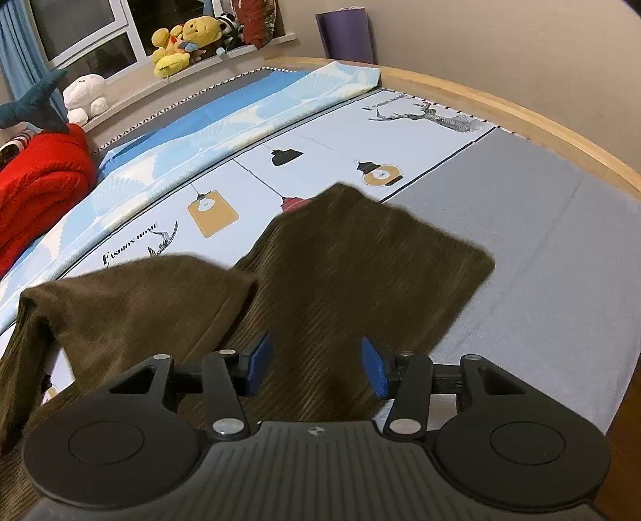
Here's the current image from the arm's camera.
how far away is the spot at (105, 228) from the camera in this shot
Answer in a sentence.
The estimated depth of the spot at (105, 228) from the camera is 19.2 inches.
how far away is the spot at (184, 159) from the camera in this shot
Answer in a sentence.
The estimated depth of the spot at (184, 159) from the camera is 23.6 inches.
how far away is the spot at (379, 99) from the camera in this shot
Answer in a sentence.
The estimated depth of the spot at (379, 99) from the camera is 24.3 inches.
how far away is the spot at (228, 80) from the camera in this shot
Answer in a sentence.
The estimated depth of the spot at (228, 80) from the camera is 42.6 inches.
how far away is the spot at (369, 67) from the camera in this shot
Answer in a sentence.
The estimated depth of the spot at (369, 67) from the camera is 26.4 inches.
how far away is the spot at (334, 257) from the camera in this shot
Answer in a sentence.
The estimated depth of the spot at (334, 257) from the camera is 12.4 inches.
